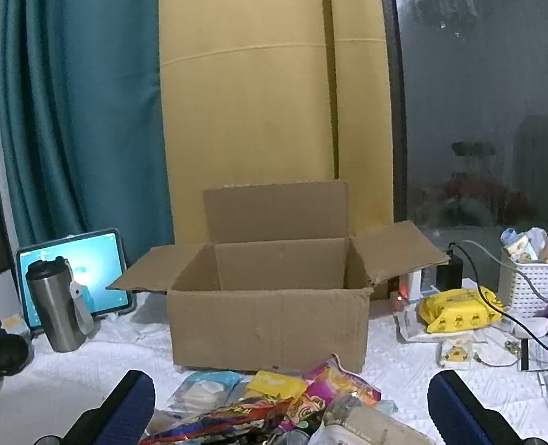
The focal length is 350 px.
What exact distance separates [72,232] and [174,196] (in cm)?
27.3

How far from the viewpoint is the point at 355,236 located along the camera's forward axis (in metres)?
0.639

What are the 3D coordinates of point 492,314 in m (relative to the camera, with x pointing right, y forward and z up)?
(0.342, 0.456, -0.135)

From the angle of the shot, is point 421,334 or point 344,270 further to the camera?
point 344,270

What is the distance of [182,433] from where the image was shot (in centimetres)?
26.6

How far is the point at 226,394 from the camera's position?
382mm

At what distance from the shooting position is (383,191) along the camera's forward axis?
0.594 meters

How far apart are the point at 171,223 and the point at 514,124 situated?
2.646ft

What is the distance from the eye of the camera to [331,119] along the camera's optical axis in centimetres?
61.2

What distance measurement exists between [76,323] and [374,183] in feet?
1.915

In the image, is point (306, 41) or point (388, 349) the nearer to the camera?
point (388, 349)

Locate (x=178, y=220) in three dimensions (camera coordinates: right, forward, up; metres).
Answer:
(-0.189, 0.680, 0.007)

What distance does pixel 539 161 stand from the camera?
658 millimetres

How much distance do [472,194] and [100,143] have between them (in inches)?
32.56

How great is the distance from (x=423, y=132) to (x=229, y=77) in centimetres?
41.7

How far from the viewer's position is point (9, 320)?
0.523 meters

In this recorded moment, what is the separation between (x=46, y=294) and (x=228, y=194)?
372 mm

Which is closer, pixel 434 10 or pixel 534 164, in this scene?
pixel 434 10

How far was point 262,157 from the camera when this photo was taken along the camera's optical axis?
2.026 feet

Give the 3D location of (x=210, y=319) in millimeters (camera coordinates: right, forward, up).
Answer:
(-84, 438, -125)

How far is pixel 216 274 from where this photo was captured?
679 millimetres

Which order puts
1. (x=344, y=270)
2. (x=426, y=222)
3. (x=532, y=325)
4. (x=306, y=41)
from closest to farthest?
1. (x=532, y=325)
2. (x=306, y=41)
3. (x=344, y=270)
4. (x=426, y=222)

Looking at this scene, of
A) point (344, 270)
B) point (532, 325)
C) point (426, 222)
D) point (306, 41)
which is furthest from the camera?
point (426, 222)
